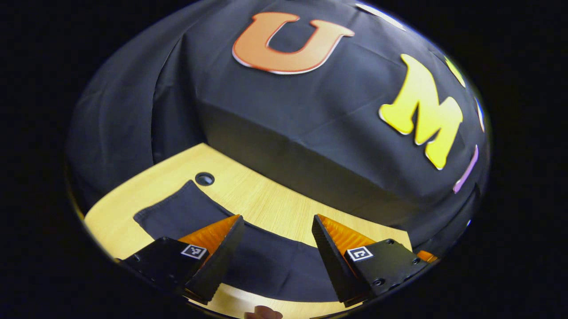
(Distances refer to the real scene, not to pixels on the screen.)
So how far is point 290,83 from point 338,95?
Answer:
11.7 cm
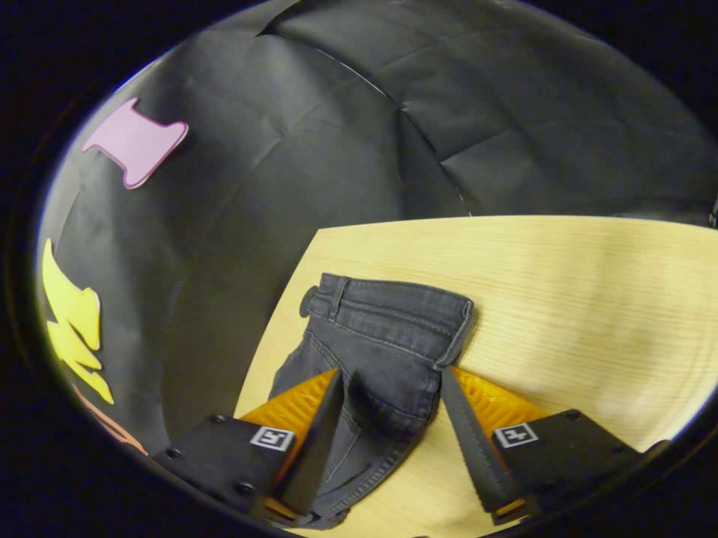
So how far is the pale wood-grain counter at 584,300 from point 327,171?
Answer:
52.3 cm
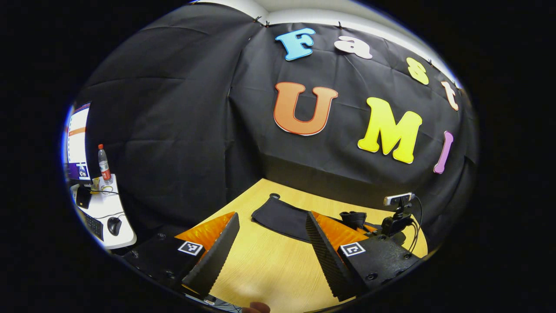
So how far is point 283,161 from the jeans at 282,219?
Answer:
35.4 cm
